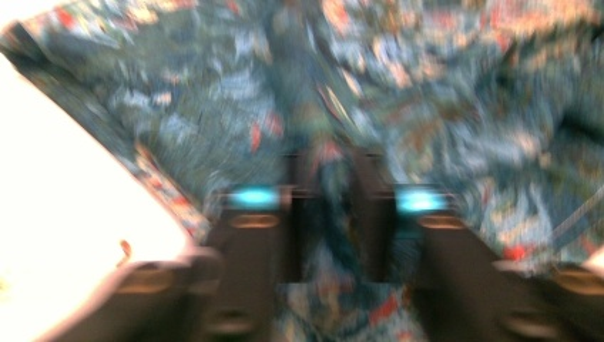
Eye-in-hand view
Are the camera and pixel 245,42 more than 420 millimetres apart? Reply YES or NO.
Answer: NO
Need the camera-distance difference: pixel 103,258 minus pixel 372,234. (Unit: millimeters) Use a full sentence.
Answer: The depth gap between pixel 372,234 and the farther pixel 103,258 is 40 millimetres.
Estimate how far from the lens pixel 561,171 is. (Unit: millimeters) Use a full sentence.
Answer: Pixel 561,171 is at a depth of 120 millimetres.
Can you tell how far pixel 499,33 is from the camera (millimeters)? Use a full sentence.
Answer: Looking through the camera, pixel 499,33 is about 169 millimetres away.
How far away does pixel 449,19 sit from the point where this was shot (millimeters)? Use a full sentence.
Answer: Measured from the camera, pixel 449,19 is 175 millimetres away.
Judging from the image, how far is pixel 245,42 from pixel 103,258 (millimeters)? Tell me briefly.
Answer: Straight-line distance, pixel 245,42 to pixel 103,258: 126 millimetres.
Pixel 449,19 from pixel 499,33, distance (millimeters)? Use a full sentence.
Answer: A string stretched from pixel 449,19 to pixel 499,33 would measure 28 millimetres.
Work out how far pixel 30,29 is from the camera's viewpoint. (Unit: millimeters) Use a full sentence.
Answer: Pixel 30,29 has a depth from the camera of 155 millimetres.
